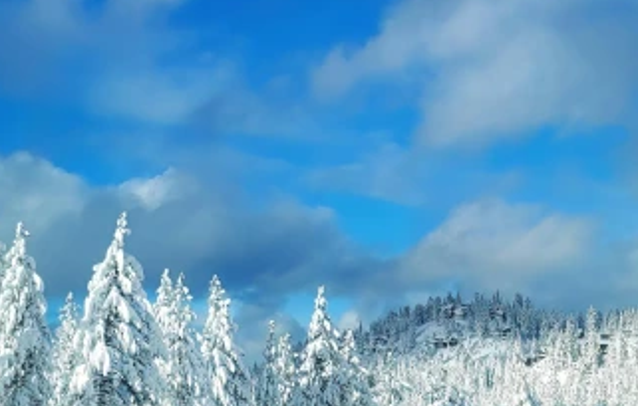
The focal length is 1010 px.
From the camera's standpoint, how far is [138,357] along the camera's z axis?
53.2 meters

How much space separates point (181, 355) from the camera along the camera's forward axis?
66.1 m

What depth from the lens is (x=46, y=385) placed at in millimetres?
53358

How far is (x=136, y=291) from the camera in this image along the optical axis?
53.8 meters

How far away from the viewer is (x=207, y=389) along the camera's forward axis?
6792 cm

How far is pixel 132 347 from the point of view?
52.8m
